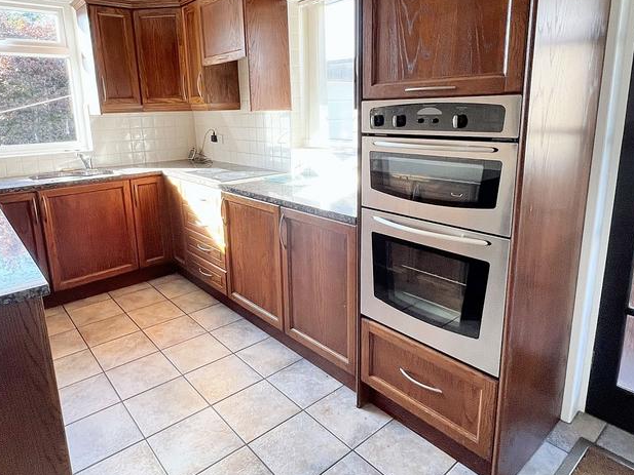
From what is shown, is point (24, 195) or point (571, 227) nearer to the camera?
point (571, 227)

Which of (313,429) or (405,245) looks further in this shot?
(313,429)

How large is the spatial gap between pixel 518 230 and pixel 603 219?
2.20 feet

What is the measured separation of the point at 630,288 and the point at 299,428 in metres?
1.47

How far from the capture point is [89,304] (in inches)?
123

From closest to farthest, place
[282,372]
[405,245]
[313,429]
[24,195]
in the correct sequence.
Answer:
[405,245]
[313,429]
[282,372]
[24,195]

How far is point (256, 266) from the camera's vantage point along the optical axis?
2512 mm

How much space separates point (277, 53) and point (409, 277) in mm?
1830

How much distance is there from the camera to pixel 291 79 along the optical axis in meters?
2.78

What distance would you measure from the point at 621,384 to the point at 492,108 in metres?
1.38

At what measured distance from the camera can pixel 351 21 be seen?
8.15 ft

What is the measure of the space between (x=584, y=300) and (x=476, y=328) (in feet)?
2.14

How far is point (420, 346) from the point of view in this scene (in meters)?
1.69

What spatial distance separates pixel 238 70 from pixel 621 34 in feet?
8.39

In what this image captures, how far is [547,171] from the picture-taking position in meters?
1.36

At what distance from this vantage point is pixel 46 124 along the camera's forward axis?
3.32 m

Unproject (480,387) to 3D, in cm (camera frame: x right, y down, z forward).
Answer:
(56, 51, 154)

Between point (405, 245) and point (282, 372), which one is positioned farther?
point (282, 372)

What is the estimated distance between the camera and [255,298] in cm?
260

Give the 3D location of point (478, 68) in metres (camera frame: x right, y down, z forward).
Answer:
(0.49, -0.52, 1.27)

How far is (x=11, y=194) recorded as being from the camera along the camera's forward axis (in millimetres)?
2686

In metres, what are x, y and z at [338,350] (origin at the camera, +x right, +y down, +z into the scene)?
(0.10, 0.53, 2.12)

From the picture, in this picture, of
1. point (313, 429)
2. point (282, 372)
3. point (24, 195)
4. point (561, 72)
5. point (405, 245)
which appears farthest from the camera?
point (24, 195)
